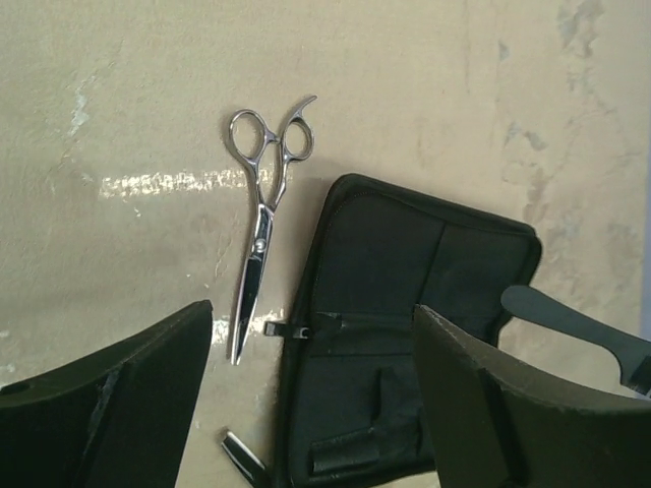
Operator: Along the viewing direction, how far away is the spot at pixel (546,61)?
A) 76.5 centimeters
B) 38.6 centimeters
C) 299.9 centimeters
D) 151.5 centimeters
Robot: B) 38.6 centimeters
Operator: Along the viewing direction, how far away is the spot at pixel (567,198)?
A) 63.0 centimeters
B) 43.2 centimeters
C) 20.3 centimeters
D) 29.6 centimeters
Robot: B) 43.2 centimeters
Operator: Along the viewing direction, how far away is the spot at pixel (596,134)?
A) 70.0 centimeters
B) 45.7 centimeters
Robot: B) 45.7 centimeters
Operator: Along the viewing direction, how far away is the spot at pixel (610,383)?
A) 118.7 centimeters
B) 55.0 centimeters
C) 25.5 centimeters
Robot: B) 55.0 centimeters
